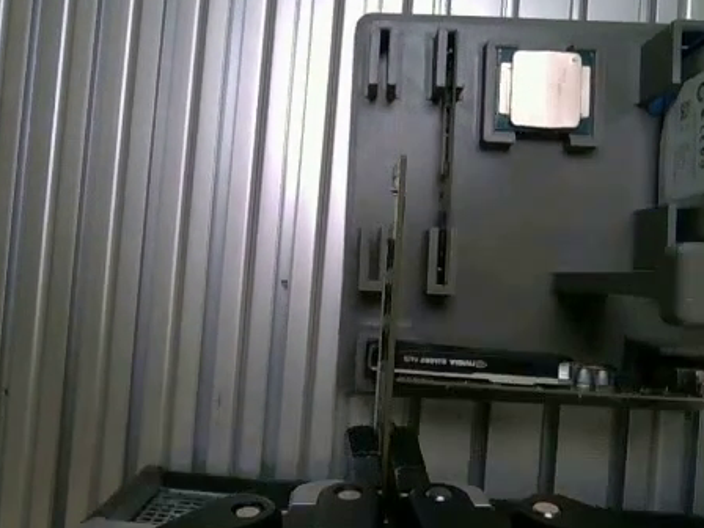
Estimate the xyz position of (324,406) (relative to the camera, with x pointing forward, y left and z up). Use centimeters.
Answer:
(35.1, 1.6, -8.1)

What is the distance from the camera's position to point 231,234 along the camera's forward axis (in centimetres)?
35.5

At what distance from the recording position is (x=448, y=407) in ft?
1.157

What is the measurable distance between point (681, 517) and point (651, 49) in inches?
10.01

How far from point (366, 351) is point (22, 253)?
20.9 centimetres

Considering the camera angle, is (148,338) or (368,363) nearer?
(368,363)

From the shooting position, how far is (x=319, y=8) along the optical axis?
0.362 metres

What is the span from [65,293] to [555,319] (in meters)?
0.280

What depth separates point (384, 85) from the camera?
35.3cm

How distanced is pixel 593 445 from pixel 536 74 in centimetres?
20.9

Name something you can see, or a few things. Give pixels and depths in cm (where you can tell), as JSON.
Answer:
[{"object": "ram", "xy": [388, 294]}, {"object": "tray", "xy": [522, 242], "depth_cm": 34.8}]

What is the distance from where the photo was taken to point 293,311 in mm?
353

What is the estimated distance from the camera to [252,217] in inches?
14.04

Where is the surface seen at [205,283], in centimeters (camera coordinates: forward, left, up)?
(35.3, 8.5, -1.1)

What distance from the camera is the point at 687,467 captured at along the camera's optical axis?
0.350 meters

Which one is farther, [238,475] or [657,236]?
[238,475]

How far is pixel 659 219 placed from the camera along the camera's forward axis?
1.060 ft
